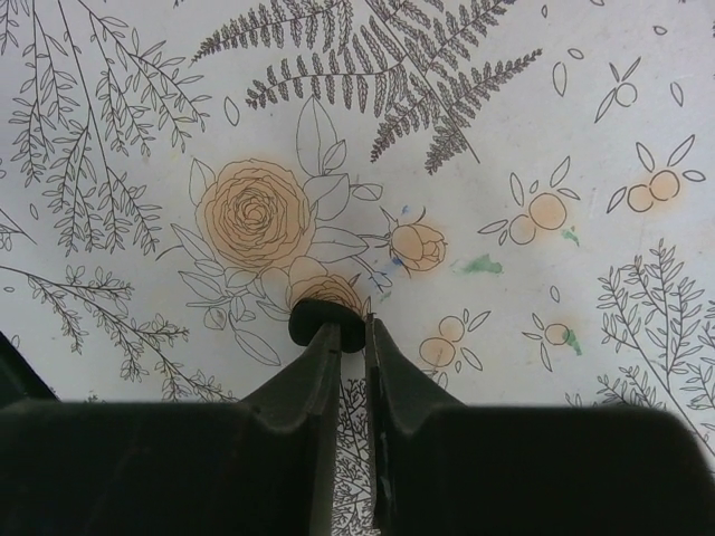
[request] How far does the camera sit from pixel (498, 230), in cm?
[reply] 14.7
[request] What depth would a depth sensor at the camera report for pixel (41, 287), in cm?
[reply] 16.6
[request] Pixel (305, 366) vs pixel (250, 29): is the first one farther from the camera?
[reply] No
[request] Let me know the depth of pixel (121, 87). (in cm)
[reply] 14.7
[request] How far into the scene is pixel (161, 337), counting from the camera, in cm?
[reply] 16.6
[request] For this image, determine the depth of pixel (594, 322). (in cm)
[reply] 15.0
